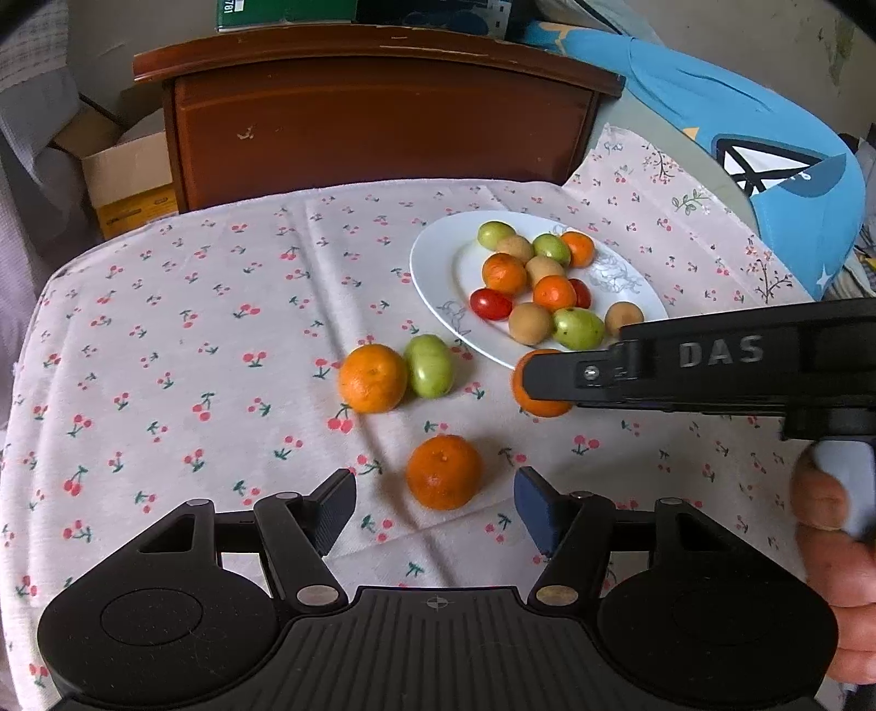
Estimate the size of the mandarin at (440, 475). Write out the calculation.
Real size ≈ 3.3 cm
Opposite edges: (413, 496), (476, 449)
Size in the image = √((476 − 413)² + (496 − 449)²) = 79 px
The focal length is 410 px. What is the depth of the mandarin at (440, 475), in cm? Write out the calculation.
Distance from the camera = focal length × real size ÷ size in the image = 410 × 3.3 ÷ 79 = 17.1 cm
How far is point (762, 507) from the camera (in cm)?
19.4
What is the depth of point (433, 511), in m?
0.176
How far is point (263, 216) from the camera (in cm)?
31.4
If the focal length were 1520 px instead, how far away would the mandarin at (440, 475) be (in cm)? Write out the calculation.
Distance from the camera = focal length × real size ÷ size in the image = 1520 × 3.3 ÷ 79 = 63.5 cm
